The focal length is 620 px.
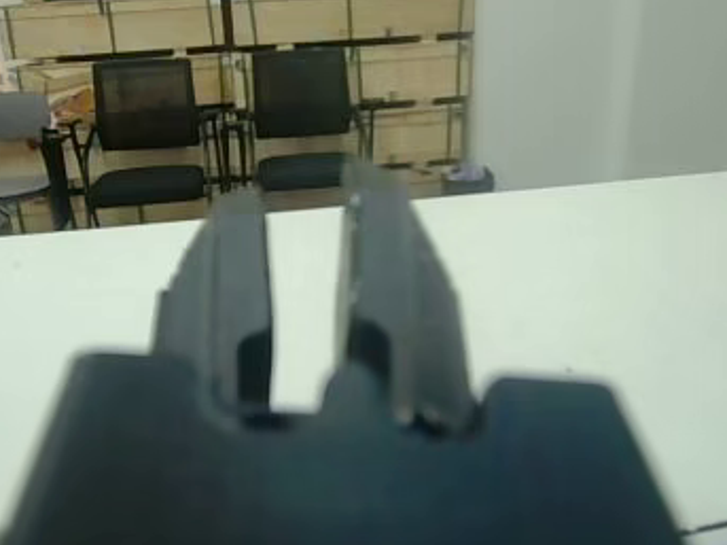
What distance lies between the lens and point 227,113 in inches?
101.19

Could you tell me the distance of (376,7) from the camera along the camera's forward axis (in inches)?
105.46

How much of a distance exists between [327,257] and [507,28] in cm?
230.5

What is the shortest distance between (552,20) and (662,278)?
91.62 inches

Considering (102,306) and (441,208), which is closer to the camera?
(102,306)

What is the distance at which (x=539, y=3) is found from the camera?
2522 millimetres

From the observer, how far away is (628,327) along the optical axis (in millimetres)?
431

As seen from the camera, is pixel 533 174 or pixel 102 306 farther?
pixel 533 174

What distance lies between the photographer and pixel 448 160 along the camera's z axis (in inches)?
114.35

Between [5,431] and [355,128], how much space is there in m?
2.497

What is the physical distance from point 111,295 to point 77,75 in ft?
8.112

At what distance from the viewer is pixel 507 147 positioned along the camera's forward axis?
8.943ft

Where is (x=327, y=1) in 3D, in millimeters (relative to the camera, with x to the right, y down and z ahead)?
(-154, -1166, 2645)

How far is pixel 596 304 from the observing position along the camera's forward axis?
0.467 metres

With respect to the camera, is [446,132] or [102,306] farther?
[446,132]

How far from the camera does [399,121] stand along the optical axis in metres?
2.818

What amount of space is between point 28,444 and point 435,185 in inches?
103.05

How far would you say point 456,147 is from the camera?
9.488ft

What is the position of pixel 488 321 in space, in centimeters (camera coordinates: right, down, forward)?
(8.5, 3.3, 44.2)

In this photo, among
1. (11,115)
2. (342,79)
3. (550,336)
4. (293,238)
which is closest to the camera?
(550,336)

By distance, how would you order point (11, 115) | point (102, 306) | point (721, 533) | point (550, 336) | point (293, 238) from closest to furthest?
1. point (721, 533)
2. point (550, 336)
3. point (102, 306)
4. point (293, 238)
5. point (11, 115)

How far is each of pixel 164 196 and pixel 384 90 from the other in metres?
1.096

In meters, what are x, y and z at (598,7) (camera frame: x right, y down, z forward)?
(0.912, -1.035, 2.503)
